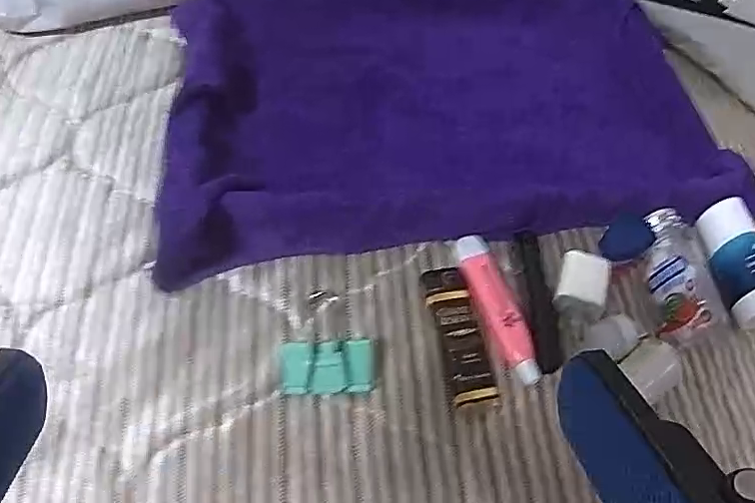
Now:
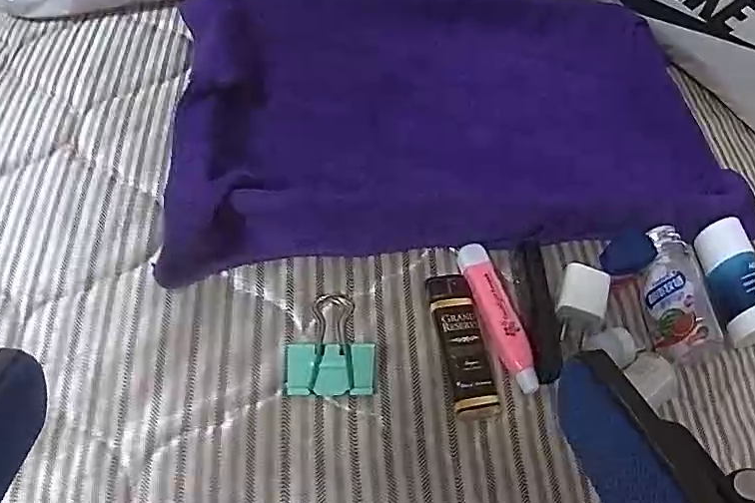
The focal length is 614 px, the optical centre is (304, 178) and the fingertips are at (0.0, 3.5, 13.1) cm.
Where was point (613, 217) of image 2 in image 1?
[611, 203]
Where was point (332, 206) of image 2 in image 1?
[323, 204]
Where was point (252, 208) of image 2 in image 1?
[244, 210]
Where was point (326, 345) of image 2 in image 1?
[322, 344]
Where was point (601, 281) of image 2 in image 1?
[601, 268]
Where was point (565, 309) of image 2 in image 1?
[564, 298]
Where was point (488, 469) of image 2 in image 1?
[490, 463]
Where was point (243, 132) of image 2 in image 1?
[234, 135]
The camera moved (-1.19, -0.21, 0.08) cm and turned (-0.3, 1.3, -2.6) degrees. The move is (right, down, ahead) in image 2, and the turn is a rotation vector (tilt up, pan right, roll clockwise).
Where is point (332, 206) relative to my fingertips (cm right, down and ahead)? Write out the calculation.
Same point in image 1: (323, 204)
Lens distortion: small
Without the rotation = (323, 204) rotated by (0.3, -1.3, 2.6) degrees = (308, 201)
Shift in x = 308 - 332 = -24 px
Pixels from centre = 308 - 304 = 4 px
Depth = (focal length · move right - pixels from centre · move ahead) / shift = (614 · (-1.19) - 4 · 0.08) / (-24) = (-730.66 - 0.32) / (-24) = -730.98 / (-24) = 30.5 cm
Right of the camera = (x - centre x) · depth / focal length = (332 - 304) · 30.5 / 614 = 1.4 cm
Down from the camera = (y - centre y) · depth / focal length = (206 - 178) · 30.5 / 614 = 1.4 cm
Offset = (right, down, depth) - fingertips = (1.4, 1.4, 30.5) - (0.0, 3.5, 13.1) = (1.4, -2.1, 17.4) cm
Is that point where the fingertips would close? no
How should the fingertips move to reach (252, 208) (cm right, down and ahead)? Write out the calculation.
Same point in image 1: (244, 210)
Lens distortion: small
Without the rotation = (244, 210) rotated by (0.3, -1.3, 2.6) degrees = (229, 204)
Shift in x = 229 - 252 = -23 px
Pixels from centre = 229 - 304 = -75 px
Depth = (focal length · move right - pixels from centre · move ahead) / shift = (614 · (-1.19) - (-75) · 0.08) / (-23) = (-730.66 - (-6)) / (-23) = -724.66 / (-23) = 31.5 cm
Right of the camera = (x - centre x) · depth / focal length = (252 - 304) · 31.5 / 614 = -2.7 cm
Down from the camera = (y - centre y) · depth / focal length = (208 - 178) · 31.5 / 614 = 1.5 cm
Offset = (right, down, depth) - fingertips = (-2.7, 1.5, 31.5) - (0.0, 3.5, 13.1) = (-2.7, -2.0, 18.4) cm
Is that point where the fingertips would close? no
